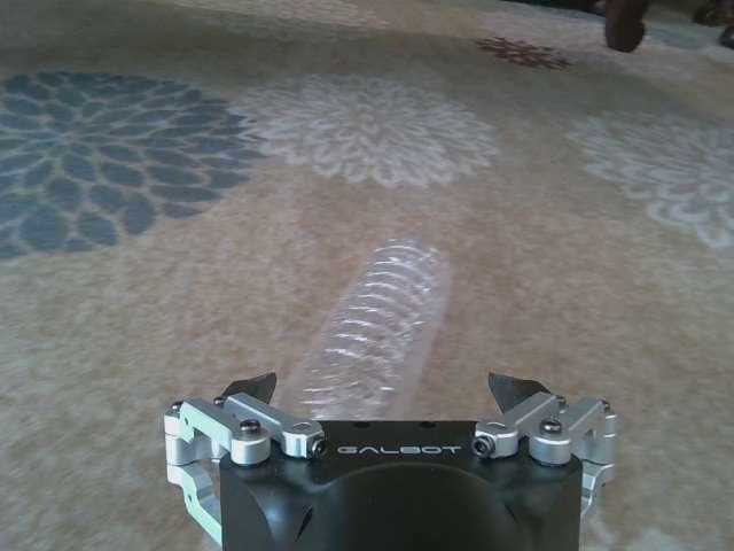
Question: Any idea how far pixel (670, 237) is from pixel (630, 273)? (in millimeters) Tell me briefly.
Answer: A string stretched from pixel (670, 237) to pixel (630, 273) would measure 98 mm.

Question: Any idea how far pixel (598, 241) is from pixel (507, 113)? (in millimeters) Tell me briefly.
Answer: A string stretched from pixel (598, 241) to pixel (507, 113) would measure 291 mm.

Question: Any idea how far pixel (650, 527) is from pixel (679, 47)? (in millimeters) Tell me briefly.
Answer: A string stretched from pixel (650, 527) to pixel (679, 47) would measure 1330 mm.

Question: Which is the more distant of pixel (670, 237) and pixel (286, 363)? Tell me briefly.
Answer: Depth comparison of pixel (670, 237) and pixel (286, 363): the farther is pixel (670, 237).

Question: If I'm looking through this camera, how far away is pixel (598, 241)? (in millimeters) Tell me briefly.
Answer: From the lens, pixel (598, 241) is about 435 mm away.

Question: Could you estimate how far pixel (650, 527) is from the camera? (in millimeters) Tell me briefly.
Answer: Looking through the camera, pixel (650, 527) is about 235 mm away.

